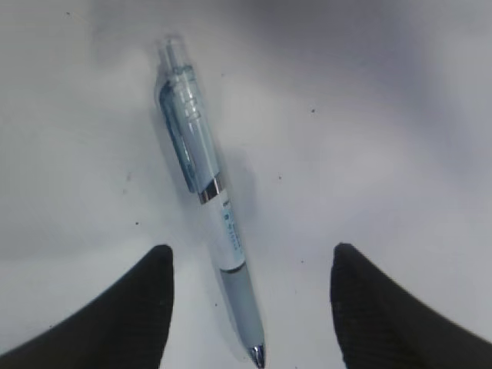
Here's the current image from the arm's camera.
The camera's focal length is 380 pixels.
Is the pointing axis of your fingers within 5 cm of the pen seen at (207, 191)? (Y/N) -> Y
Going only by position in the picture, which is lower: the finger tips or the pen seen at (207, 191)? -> the finger tips
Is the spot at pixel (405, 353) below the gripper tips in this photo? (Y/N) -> Y
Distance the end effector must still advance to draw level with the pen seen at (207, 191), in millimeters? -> 33 mm
